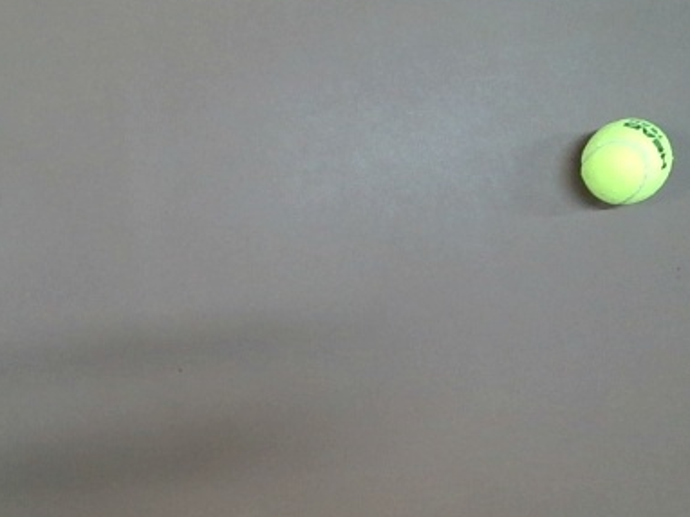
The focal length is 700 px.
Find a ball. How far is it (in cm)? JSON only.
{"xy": [625, 167], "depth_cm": 54.0}
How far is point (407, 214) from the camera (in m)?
0.61
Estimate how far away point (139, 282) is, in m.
0.63
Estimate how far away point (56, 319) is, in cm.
63.7
